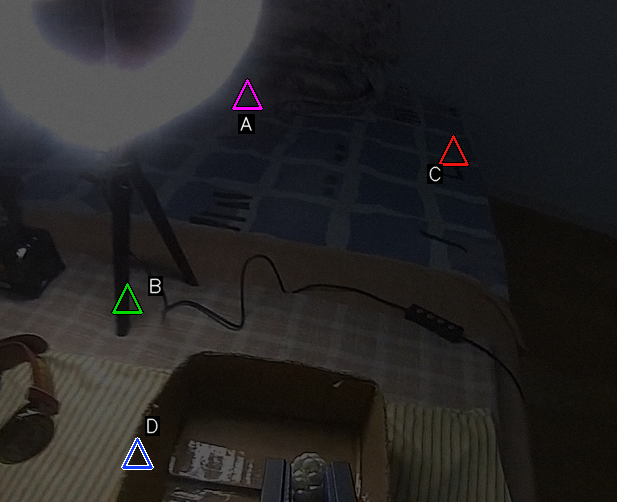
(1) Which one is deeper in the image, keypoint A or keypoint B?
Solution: keypoint A
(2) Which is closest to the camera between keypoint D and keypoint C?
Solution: keypoint D
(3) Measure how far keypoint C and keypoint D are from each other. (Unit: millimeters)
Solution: ~1033 mm
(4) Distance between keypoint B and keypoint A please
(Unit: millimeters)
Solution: ~807 mm
